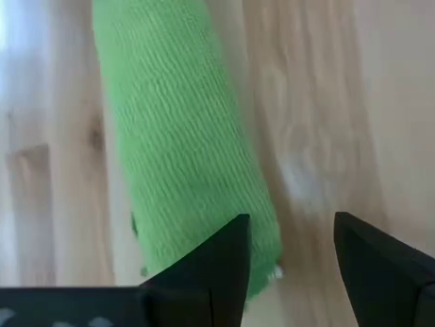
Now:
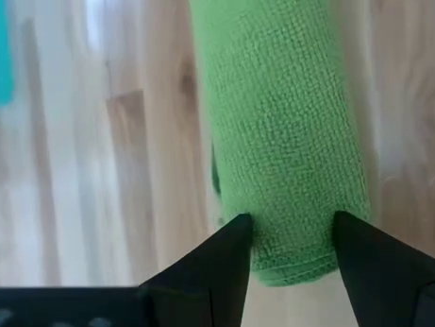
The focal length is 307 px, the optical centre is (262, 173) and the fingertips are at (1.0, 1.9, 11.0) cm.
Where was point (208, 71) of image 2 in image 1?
[118, 119]
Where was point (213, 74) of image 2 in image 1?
[124, 120]
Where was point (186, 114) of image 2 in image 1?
[94, 166]
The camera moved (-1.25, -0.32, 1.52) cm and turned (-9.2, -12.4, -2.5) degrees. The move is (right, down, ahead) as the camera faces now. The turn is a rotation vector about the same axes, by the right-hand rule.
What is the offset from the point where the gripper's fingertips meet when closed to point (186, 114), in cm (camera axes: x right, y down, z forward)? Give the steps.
In image 1: (94, 166)
Lens distortion: small, but the parallax is too slight for a reliable depth
Depth by eye ≈ 15.6 cm
Right of the camera = (x − centre x) × depth / focal length = (186 − 262) × 15.6 / 307 = -3.9 cm
Down from the camera = (y − centre y) × depth / focal length = (114 − 173) × 15.6 / 307 = -3.0 cm
Offset = (right, down, depth) − fingertips = (-3.9, -3.0, 15.6) − (1.0, 1.9, 11.0) = (-4.9, -4.9, 4.6) cm
Between the fingers? no
